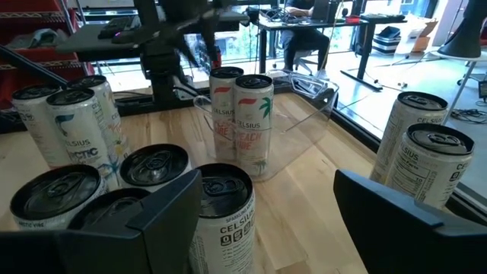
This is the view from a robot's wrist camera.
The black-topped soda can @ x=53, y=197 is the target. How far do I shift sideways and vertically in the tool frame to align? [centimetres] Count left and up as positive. [14.8, -4.4]
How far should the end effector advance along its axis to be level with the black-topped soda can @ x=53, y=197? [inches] 1.9
